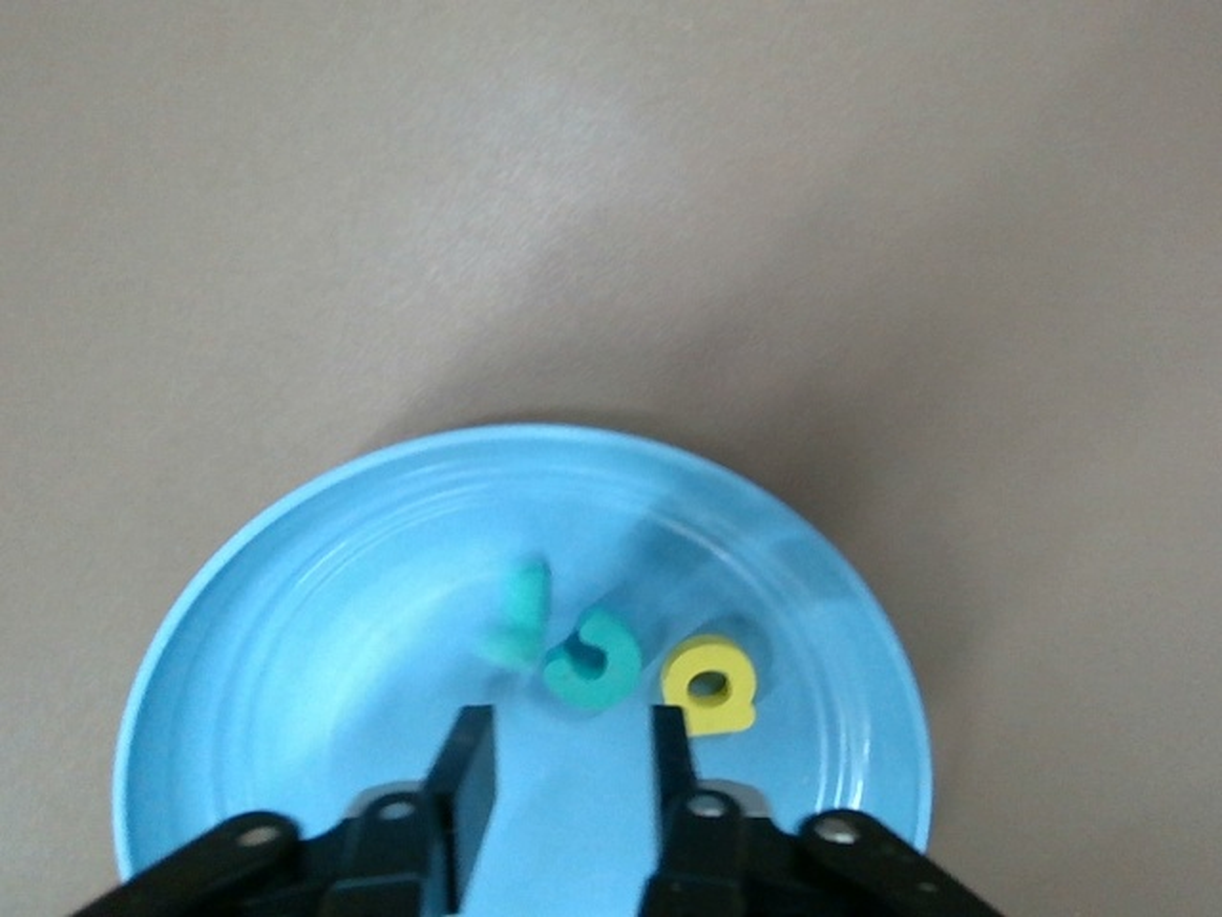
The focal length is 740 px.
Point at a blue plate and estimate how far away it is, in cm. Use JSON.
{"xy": [308, 677], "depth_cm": 18.8}
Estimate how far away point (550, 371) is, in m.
0.18
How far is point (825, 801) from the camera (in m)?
0.20
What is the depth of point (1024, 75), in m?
0.18
